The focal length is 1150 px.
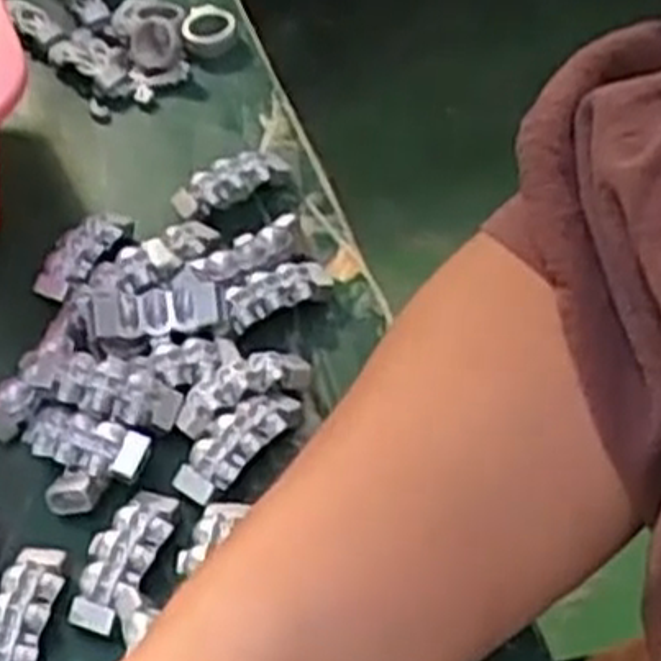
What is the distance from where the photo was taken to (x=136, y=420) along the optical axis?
37.6 cm

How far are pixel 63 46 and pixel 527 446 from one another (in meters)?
0.326

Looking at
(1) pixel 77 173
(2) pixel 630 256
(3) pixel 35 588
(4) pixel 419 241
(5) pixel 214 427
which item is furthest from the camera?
(4) pixel 419 241

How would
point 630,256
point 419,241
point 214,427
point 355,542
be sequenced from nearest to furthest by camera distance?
point 355,542 → point 630,256 → point 214,427 → point 419,241

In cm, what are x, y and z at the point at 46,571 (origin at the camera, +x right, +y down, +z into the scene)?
(-8.5, 7.3, 34.2)

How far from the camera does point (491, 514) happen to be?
0.288m

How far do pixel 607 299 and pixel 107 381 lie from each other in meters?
0.160

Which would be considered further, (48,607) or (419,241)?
(419,241)

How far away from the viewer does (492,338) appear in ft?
1.040

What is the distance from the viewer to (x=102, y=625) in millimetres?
333

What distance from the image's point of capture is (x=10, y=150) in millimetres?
495

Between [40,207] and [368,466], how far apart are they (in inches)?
9.72

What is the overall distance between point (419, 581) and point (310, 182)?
0.758 ft

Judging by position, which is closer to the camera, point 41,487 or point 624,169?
point 624,169

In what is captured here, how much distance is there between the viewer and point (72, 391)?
1.222 ft

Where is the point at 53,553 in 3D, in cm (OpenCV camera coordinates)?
(-8.5, 6.9, 35.1)

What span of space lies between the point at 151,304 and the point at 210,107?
0.137 metres

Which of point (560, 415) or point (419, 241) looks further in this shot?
point (419, 241)

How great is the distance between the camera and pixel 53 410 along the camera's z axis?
37.5 centimetres

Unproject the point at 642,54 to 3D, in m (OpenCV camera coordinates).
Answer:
(0.093, -0.083, 0.353)

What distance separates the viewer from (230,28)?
531mm

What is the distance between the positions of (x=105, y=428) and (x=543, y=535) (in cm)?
14.5

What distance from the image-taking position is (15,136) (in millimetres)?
501
